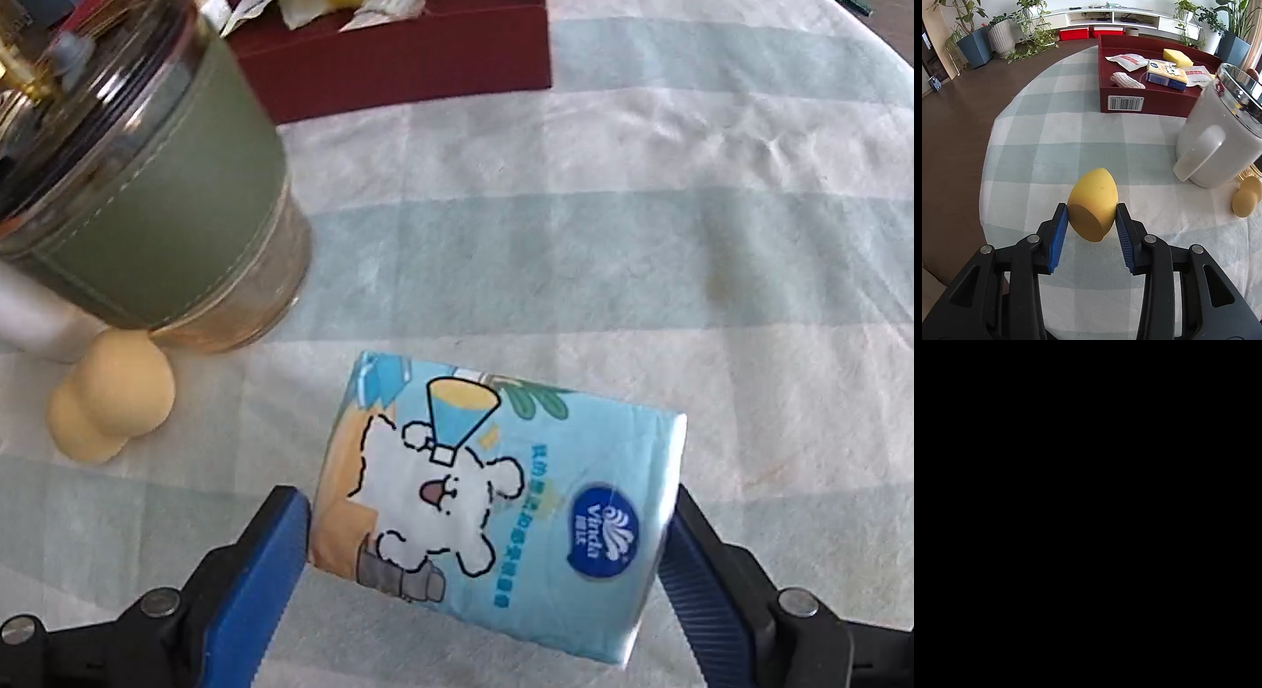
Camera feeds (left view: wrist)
Which is nearer to the camera, would you say: the tray seen at (x=420, y=54) or the green-sleeved cup seen at (x=145, y=197)?
The green-sleeved cup.
How much is the width of the blue tissue pack seen at (x=503, y=508)?
5.1 cm.
